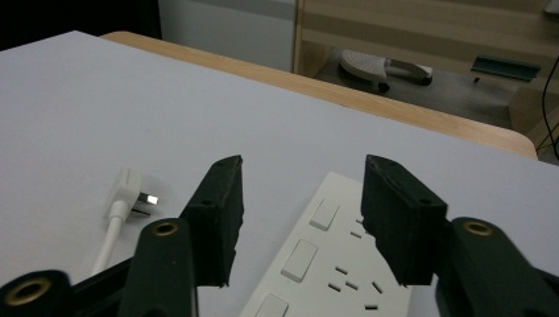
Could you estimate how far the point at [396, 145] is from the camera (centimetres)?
roughly 32.6 centimetres
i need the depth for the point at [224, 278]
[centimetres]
roughly 7.5 centimetres
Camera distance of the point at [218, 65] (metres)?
roughly 0.509 metres
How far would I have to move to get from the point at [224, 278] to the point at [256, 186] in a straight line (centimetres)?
roughly 19.3 centimetres
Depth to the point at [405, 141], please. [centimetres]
roughly 33.3 centimetres
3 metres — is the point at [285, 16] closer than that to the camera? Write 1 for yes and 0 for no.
1
